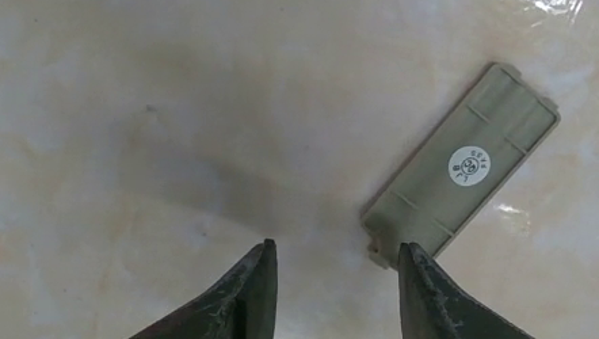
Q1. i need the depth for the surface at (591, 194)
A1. Roughly 15.7 cm.

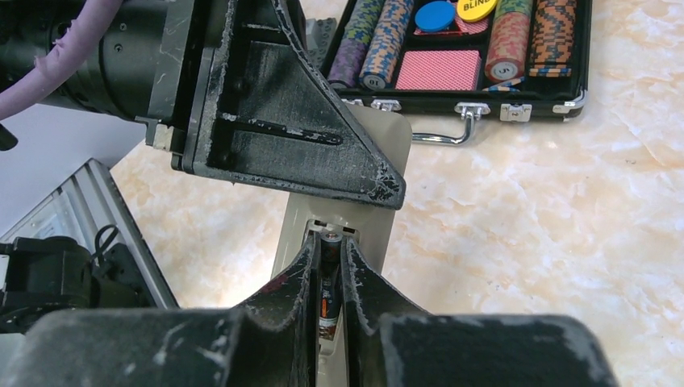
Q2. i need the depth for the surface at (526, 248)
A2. Roughly 32.0 cm.

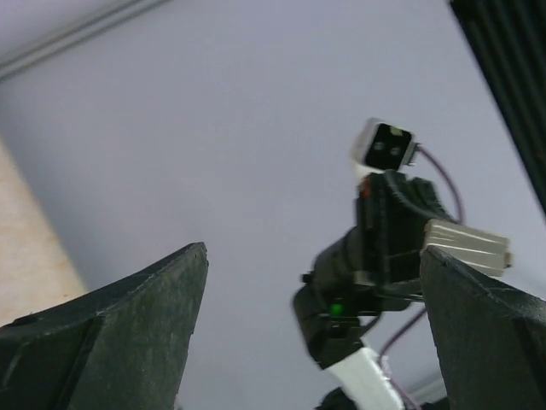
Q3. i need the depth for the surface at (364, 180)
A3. Roughly 30.6 cm.

